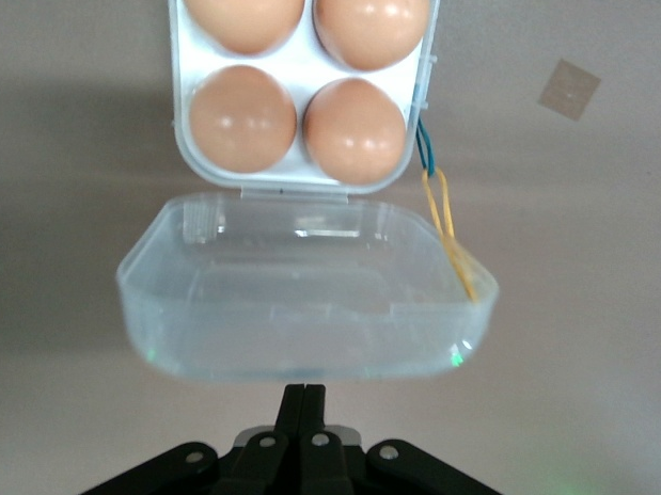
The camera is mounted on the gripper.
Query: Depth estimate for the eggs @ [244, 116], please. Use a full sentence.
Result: The eggs @ [244, 116] is at a depth of 0.153 metres.
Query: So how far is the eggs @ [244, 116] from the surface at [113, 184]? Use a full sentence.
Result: A string stretched from the eggs @ [244, 116] to the surface at [113, 184] would measure 0.093 metres.
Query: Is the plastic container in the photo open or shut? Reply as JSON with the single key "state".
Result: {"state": "open"}
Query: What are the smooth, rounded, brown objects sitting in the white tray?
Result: Eggs
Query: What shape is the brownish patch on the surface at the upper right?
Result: Square
